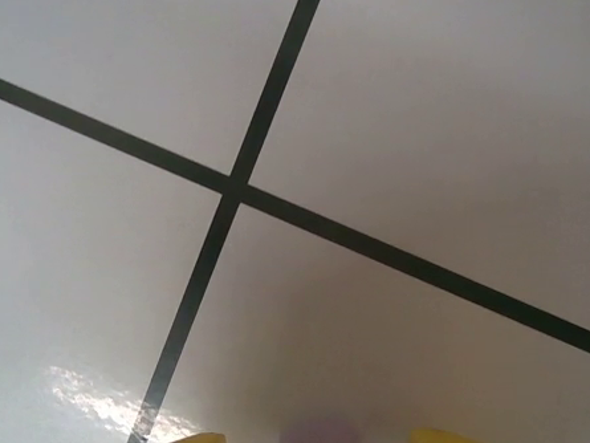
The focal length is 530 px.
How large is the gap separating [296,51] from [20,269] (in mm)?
74

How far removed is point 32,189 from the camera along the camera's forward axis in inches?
4.37

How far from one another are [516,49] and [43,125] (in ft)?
0.308

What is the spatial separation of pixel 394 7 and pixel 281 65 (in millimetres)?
23

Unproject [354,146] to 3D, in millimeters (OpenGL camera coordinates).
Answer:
(11, 14, -102)

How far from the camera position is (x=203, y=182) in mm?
106

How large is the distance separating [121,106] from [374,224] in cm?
5.6

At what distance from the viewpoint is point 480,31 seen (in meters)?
0.098

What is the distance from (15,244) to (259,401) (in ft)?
0.203

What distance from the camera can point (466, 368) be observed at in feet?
0.328

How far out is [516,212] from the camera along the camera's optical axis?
9.8 centimetres

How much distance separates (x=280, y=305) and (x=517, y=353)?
0.155 feet

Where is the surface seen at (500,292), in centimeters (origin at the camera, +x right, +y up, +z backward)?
(3.9, -1.4, -9.9)

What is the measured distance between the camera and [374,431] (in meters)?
0.103

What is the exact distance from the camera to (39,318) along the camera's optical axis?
0.112 meters

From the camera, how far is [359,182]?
0.102 m

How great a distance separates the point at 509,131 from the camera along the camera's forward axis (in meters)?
0.097

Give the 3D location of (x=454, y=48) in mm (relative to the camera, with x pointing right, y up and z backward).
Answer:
(29, 32, -98)
